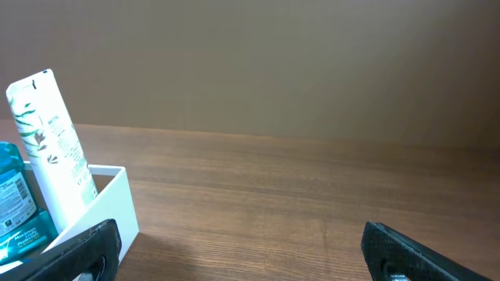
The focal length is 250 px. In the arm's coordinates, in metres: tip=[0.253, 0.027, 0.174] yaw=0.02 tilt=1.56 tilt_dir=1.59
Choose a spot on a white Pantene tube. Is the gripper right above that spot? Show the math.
White Pantene tube: at (45, 128)
Spot straight below the gripper: below the image
Gap right in the image ≈ -0.178 m
Gap up in the image ≈ 0.133 m
Image right, in the arm's axes = (cos(yaw), sin(yaw)) = (cos(0.02), sin(0.02)) = (1.000, 0.020)
Image up, in the arm's axes = (-sin(yaw), cos(yaw)) = (-0.020, 1.000)
Move = gap right * image right + gap up * image up = -0.178 * (1.000, 0.020) + 0.133 * (-0.020, 1.000) = (-0.181, 0.129) m
Goal = tip + move = (0.253, 0.027) + (-0.181, 0.129) = (0.072, 0.156) m
Distance to move = sqrt((-0.181)^2 + 0.129^2) = 0.222 m
Lined up (within 0.02 m)? 0.222 >= 0.02, so no
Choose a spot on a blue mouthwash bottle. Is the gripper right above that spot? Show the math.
Blue mouthwash bottle: at (28, 231)
Spot straight below the gripper: below the image
Gap right in the image ≈ -0.245 m
Gap up in the image ≈ 0.142 m
Image right, in the arm's axes = (cos(yaw), sin(yaw)) = (cos(0.02), sin(0.02)) = (1.000, 0.020)
Image up, in the arm's axes = (-sin(yaw), cos(yaw)) = (-0.020, 1.000)
Move = gap right * image right + gap up * image up = -0.245 * (1.000, 0.020) + 0.142 * (-0.020, 1.000) = (-0.248, 0.137) m
Goal = tip + move = (0.253, 0.027) + (-0.248, 0.137) = (0.005, 0.164) m
Distance to move = sqrt((-0.248)^2 + 0.137^2) = 0.283 m
Lined up (within 0.02 m)? 0.283 >= 0.02, so no
